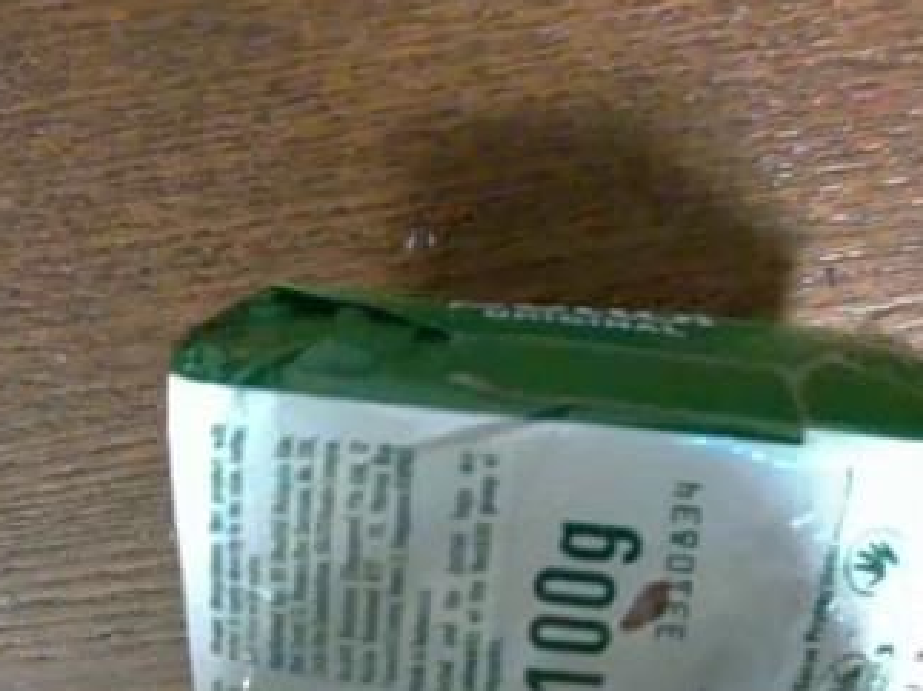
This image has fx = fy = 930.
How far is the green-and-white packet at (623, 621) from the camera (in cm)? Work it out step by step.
Real size ≈ 4.7 cm
Edge pixels: (187, 621), (907, 621)
Apparent size = 907 - 187 = 720 px
Depth = focal length × real size / apparent size = 930 × 4.7 / 720 = 6.1 cm
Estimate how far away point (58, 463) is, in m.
0.09
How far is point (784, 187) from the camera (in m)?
0.09
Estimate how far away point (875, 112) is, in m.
0.08
